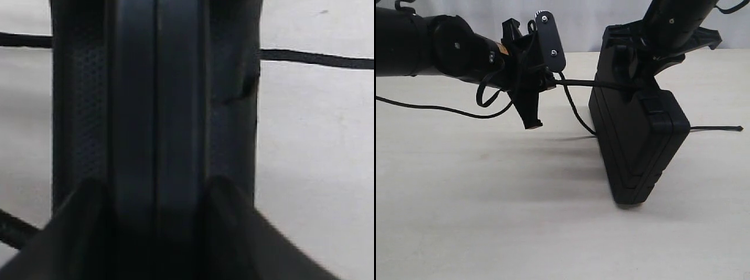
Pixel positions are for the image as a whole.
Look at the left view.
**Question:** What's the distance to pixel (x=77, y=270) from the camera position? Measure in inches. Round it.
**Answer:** 3 inches

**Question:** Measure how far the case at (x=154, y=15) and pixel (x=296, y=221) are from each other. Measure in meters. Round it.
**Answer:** 0.25 meters

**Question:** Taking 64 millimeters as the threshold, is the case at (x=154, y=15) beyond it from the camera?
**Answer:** Yep

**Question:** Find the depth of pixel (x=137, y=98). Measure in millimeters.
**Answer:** 106 millimeters

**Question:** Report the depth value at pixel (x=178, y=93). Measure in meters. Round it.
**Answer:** 0.11 meters

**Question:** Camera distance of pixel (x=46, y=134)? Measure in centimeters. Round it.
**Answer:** 33 centimeters

